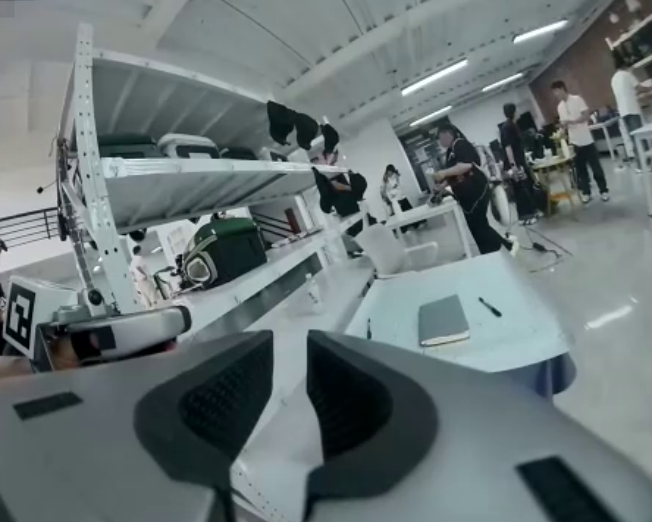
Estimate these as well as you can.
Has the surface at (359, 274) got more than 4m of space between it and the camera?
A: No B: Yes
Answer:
A
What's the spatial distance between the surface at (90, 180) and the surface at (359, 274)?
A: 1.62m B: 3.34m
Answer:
A
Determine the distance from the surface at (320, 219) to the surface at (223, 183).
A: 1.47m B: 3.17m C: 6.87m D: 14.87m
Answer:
A
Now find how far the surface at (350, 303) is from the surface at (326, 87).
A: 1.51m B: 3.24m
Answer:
B
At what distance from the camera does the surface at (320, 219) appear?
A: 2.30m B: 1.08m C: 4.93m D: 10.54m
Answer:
A
